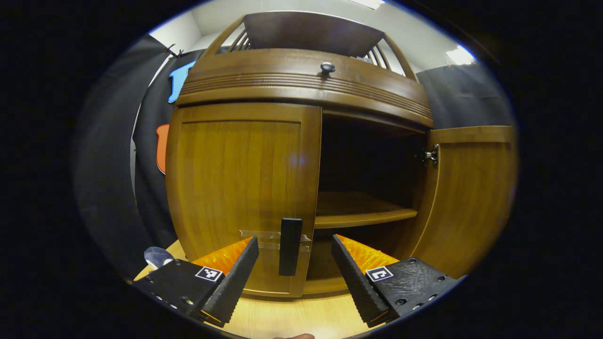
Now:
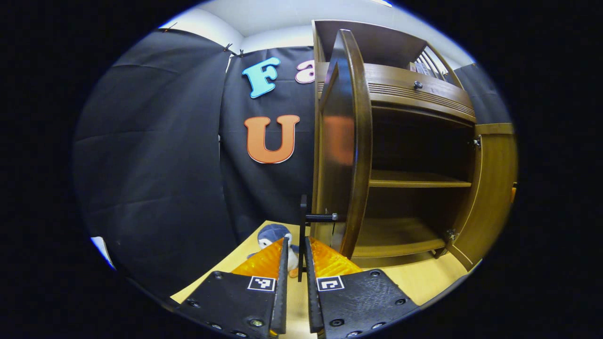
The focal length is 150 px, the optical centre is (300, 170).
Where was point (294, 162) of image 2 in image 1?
hidden
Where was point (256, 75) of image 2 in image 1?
[180, 77]
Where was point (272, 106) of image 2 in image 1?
hidden
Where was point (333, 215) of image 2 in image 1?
moved
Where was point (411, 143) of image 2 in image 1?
[331, 154]
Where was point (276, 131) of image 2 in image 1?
hidden
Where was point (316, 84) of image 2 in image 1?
[182, 84]
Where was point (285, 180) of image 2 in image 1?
hidden
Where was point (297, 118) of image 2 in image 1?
hidden
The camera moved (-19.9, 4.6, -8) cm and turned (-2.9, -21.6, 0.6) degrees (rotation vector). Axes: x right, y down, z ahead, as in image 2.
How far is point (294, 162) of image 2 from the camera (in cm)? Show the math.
In image 1: hidden, so can't triangulate
Depth ~ 77.1 cm
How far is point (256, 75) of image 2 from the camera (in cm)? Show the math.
In image 1: (180, 77)
Lens distortion: too large to triangulate
Depth ~ 72.2 cm
